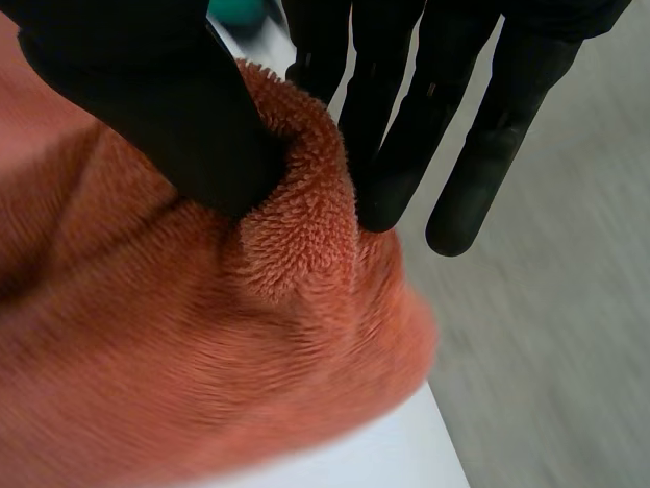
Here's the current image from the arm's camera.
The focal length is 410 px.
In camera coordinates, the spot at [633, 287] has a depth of 53.5 centimetres.
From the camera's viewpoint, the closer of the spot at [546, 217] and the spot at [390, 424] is the spot at [390, 424].
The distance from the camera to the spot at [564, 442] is 54.6 centimetres.
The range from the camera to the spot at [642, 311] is 52.8 centimetres.
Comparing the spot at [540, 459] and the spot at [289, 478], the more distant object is the spot at [540, 459].
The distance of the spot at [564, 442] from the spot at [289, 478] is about 46.5 centimetres.
